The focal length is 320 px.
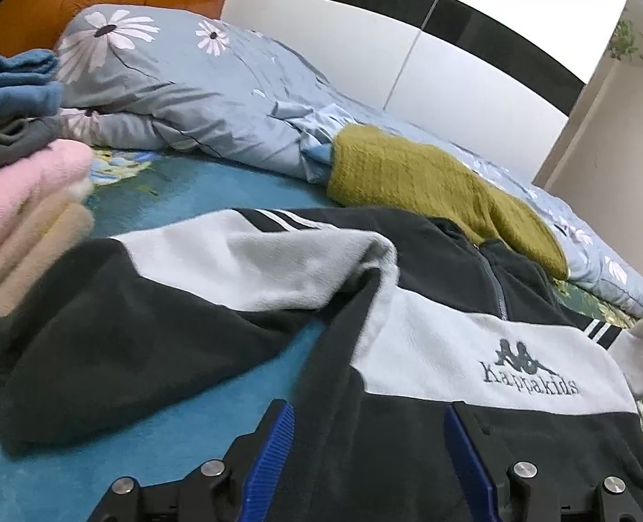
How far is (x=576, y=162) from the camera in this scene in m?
2.510

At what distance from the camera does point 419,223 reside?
0.375 meters

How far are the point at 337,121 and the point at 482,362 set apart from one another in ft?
1.708

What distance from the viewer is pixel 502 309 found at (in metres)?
0.322

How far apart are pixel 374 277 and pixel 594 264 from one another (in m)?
0.667

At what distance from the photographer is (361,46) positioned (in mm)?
1451

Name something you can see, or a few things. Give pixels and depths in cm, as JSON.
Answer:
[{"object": "grey-blue flowered quilt", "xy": [191, 88], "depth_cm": 46.7}, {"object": "mustard knit", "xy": [427, 182], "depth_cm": 47.9}]

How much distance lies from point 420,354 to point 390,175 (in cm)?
29.6

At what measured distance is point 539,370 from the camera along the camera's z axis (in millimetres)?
251

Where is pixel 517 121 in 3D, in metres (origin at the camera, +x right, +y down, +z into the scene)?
(1.102, -0.895, 1.540)

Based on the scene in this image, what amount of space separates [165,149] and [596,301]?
90.1 centimetres

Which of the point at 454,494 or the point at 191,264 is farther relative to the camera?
the point at 191,264

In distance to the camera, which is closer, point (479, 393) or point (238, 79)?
point (479, 393)

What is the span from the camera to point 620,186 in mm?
1880

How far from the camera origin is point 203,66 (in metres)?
0.635

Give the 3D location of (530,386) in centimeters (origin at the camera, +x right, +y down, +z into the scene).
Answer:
(18.9, 10.9, 23.1)

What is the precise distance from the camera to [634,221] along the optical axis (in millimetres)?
1683

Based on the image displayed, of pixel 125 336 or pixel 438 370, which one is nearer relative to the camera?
pixel 125 336
